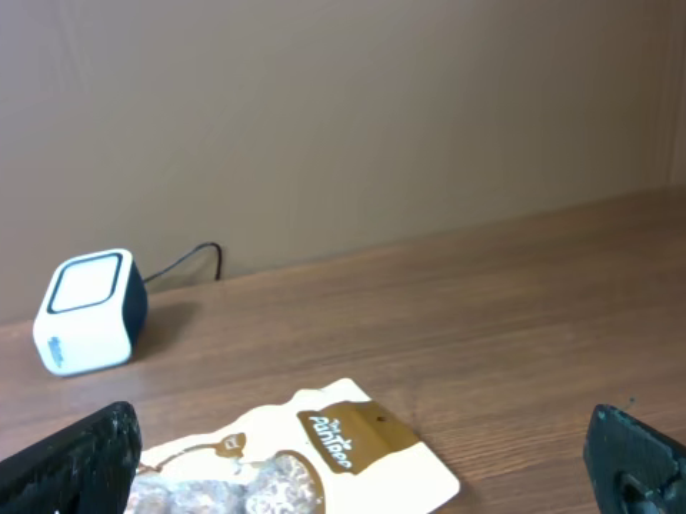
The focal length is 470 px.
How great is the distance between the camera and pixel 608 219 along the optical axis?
58.9cm

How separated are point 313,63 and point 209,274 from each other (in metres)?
0.310

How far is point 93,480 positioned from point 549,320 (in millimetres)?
413

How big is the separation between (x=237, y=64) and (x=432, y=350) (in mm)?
389

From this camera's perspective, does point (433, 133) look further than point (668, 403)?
Yes

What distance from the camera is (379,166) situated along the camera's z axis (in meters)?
0.601

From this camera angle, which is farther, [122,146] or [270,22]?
[122,146]

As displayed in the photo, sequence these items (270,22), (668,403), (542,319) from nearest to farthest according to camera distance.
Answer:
(668,403) → (542,319) → (270,22)

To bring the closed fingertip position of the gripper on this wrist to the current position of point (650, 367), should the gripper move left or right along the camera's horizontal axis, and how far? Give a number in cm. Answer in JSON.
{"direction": "right", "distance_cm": 23.3}

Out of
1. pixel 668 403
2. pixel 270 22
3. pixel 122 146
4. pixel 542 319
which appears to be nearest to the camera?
pixel 668 403

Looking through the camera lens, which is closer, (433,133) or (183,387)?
(183,387)

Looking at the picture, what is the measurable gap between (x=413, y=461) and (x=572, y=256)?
34.3cm

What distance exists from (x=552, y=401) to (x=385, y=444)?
0.430ft

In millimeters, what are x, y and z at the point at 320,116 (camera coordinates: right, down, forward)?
(-27, -173, 571)

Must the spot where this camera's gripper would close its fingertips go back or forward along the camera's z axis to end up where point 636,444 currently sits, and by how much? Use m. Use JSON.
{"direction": "back", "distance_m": 0.020}

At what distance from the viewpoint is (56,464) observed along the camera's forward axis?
0.073 metres

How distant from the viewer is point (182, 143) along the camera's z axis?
0.573 meters

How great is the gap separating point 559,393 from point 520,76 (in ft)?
1.332

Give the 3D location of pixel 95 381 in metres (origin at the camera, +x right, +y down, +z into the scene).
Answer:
(-0.249, 0.126, 0.475)

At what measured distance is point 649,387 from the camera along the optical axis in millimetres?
327

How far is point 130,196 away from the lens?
594mm

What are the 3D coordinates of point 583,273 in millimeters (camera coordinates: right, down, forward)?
(258, 18, 483)

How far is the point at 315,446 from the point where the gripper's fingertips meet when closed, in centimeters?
22.8

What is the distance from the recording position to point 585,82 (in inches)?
22.72

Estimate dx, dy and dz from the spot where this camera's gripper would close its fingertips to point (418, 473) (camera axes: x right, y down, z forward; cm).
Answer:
(4.2, 9.8, 18.6)

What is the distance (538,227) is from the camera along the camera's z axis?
0.602 meters

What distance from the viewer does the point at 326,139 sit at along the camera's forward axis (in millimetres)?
583
